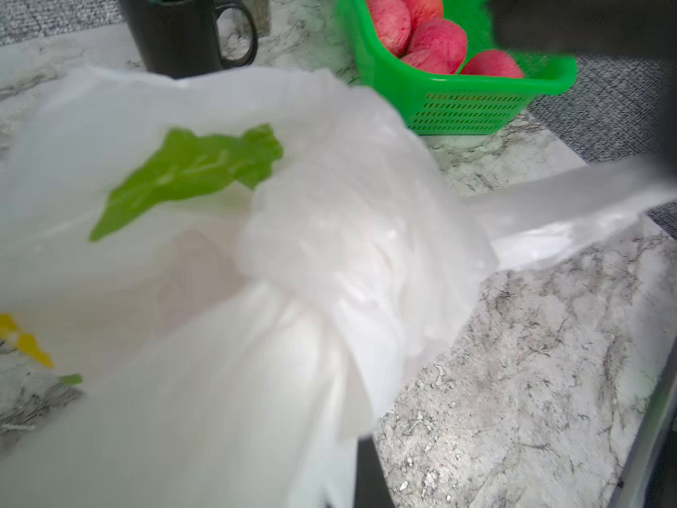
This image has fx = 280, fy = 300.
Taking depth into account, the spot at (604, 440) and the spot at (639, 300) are 167 mm apart.
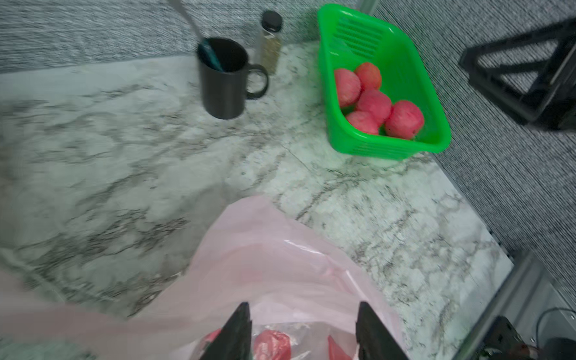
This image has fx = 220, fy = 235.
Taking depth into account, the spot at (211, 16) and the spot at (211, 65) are 167 mm apart.
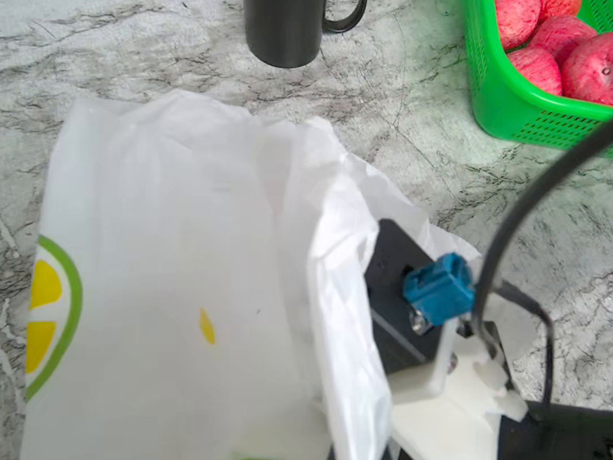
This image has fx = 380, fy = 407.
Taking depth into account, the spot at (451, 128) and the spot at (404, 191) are 96 mm apart.
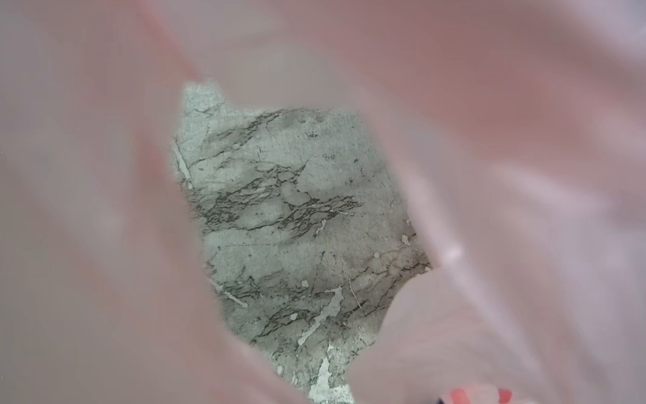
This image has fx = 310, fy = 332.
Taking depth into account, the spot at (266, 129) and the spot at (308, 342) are 165 mm apart.
